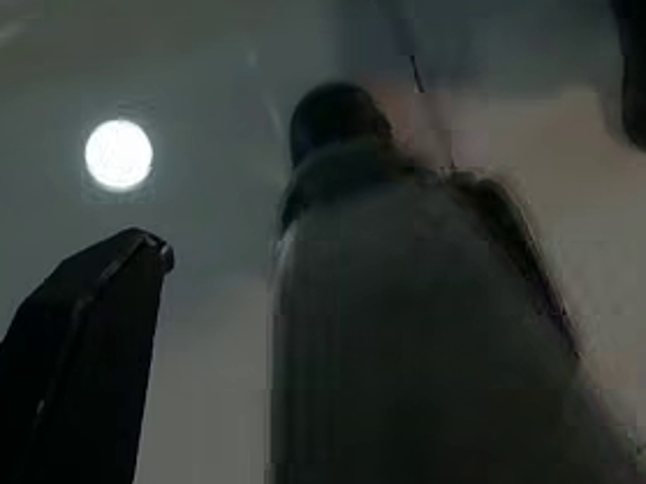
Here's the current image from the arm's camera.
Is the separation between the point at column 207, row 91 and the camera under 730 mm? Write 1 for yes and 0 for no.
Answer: 1
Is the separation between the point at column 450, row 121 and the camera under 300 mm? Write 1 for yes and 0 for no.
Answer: 0
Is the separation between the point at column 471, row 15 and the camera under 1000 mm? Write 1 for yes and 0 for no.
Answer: 1
